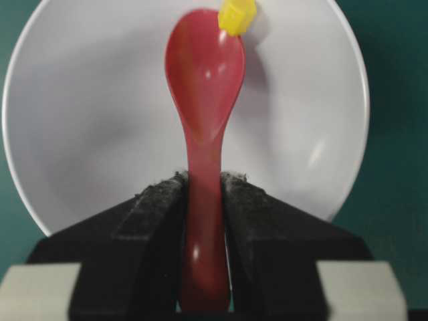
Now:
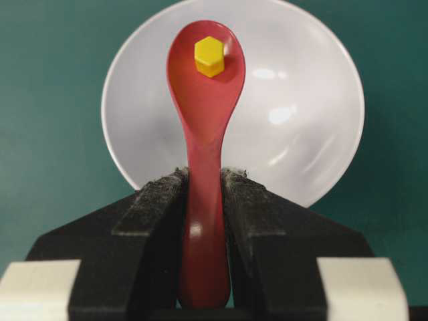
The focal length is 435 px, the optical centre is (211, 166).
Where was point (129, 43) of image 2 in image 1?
[30, 26]
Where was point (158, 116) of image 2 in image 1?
[96, 108]
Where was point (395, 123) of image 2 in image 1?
[417, 85]
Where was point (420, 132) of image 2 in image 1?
out of view
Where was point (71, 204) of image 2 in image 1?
[10, 217]
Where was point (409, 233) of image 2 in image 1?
[423, 236]
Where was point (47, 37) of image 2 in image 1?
out of view
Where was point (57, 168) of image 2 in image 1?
out of view
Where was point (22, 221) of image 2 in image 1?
out of view
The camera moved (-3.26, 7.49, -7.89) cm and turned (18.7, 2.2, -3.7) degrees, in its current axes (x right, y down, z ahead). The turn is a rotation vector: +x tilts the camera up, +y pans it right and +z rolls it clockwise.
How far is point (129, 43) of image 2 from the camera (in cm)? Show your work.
In image 1: (30, 26)
Lens distortion: small
With the camera's turn undone = (30, 26) rotated by (-18.7, -2.2, 3.7) degrees = (25, 160)
Shift in y = 160 − 43 = 117 px
Pixels from centre = 160 − 166 = -6 px
Depth = (focal length × move down − pixels from centre × move ahead) ÷ shift = (435 × 7.49 − (-6) × (-7.89)) ÷ 117 = (3258.15 − 47.34) ÷ 117 = 3210.81 ÷ 117 = 27.4 cm
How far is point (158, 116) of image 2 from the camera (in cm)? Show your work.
In image 1: (96, 108)
Lens distortion: small
With the camera's turn undone = (96, 108) rotated by (-18.7, -2.2, 3.7) degrees = (76, 243)
Shift in y = 243 − 116 = 127 px
Pixels from centre = 243 − 166 = 77 px
Depth = (focal length × move down − pixels from centre × move ahead) ÷ shift = (435 × 7.49 − 77 × (-7.89)) ÷ 127 = (3258.15 − (-607.53)) ÷ 127 = 3865.68 ÷ 127 = 30.4 cm
